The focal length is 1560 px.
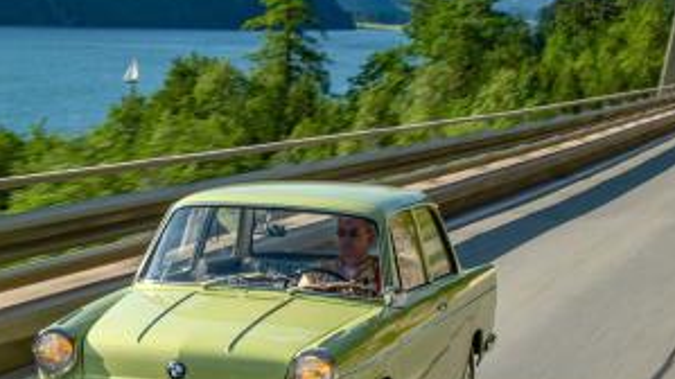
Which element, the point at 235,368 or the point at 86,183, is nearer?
the point at 235,368

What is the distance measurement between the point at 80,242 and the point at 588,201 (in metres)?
12.1

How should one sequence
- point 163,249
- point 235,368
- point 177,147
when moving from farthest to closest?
point 177,147
point 163,249
point 235,368

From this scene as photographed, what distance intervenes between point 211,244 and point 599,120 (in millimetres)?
30944

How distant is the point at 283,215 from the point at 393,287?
0.64 meters

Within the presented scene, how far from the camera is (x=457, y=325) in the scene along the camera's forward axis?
813cm

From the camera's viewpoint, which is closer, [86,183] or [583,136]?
[86,183]

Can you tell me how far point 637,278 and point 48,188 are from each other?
746 cm

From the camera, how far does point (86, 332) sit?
6588 mm

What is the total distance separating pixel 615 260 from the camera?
52.3 ft

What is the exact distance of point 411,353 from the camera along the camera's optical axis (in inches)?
284

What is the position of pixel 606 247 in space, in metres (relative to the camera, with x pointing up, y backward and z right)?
(-0.62, -17.13, 2.88)

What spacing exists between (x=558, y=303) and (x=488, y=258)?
9.84 feet

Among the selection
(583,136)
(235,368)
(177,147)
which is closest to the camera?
(235,368)

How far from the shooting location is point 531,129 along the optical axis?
93.8ft

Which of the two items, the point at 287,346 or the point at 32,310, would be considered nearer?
the point at 287,346

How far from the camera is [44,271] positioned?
35.9 feet

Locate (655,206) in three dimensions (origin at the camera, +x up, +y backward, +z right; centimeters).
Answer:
(-24, -2213, 440)

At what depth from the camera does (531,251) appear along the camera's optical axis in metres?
16.6

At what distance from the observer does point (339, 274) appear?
731 centimetres

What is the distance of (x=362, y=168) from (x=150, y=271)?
13.1 m

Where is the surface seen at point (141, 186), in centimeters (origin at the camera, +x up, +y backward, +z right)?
(4, -1576, -199)

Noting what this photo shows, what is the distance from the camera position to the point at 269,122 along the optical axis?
55603mm
